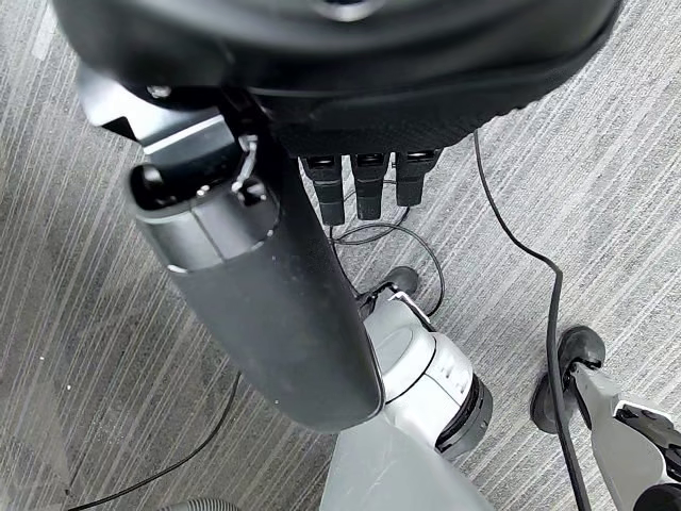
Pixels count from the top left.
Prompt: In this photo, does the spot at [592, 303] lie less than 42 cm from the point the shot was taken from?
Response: No.

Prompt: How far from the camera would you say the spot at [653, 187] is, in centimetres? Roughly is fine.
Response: 53 cm or so.

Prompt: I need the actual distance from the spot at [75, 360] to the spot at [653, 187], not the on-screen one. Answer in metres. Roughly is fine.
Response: I get 1.26 m.

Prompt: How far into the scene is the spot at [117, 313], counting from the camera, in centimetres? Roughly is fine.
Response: That's 75 cm.

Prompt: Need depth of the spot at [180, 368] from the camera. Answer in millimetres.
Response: Looks like 727 mm.

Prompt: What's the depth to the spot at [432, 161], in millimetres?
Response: 119 mm or so.

